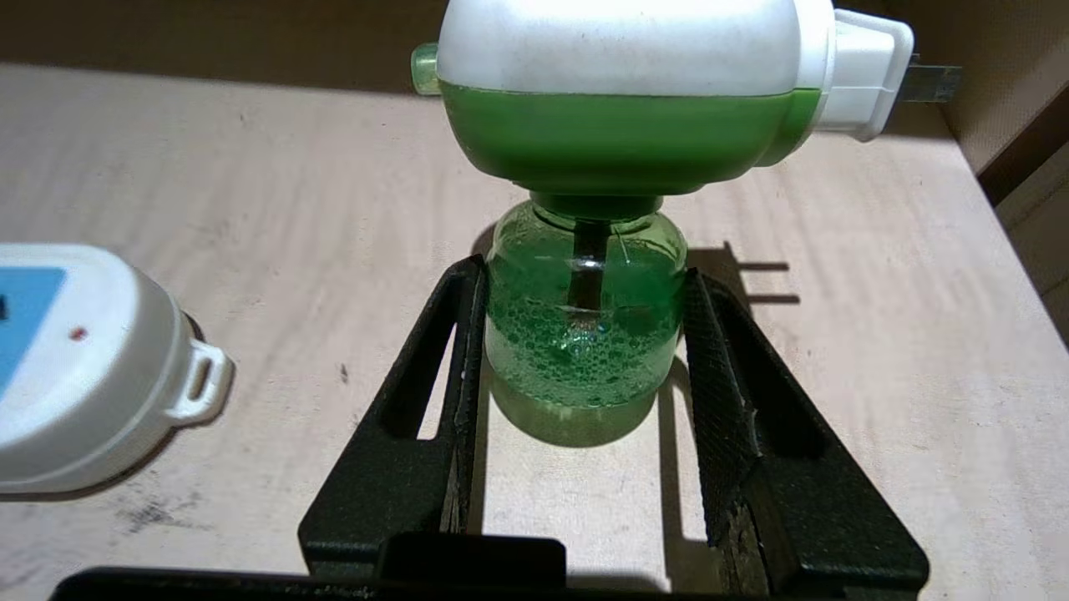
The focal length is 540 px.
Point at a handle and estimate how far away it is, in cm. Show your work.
Location: (198, 406)
Opposite edges: (189, 423), (215, 347)
Apparent size = √((215 - 189)² + (423 - 347)²) = 80 px
True size ≈ 1.9 cm
Distance = focal length · true size / apparent size = 540 · 1.9 / 80 = 12.8 cm
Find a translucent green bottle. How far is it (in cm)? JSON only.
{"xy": [585, 311], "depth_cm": 11.0}
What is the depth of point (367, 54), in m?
0.220
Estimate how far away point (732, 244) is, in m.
0.173
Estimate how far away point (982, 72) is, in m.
0.198
